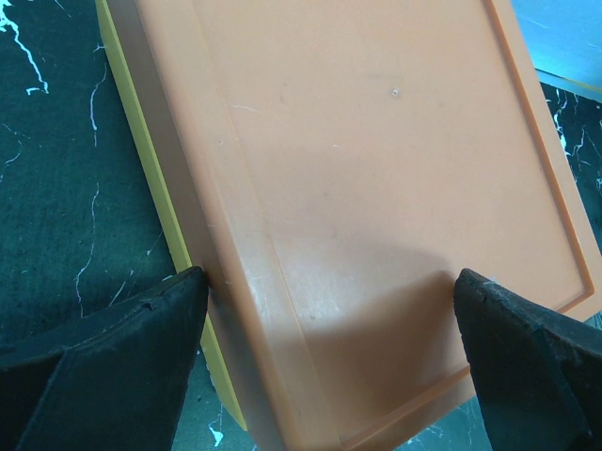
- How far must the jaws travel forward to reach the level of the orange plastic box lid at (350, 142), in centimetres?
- about 3.1 cm
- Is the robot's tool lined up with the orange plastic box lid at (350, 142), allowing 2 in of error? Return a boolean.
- true
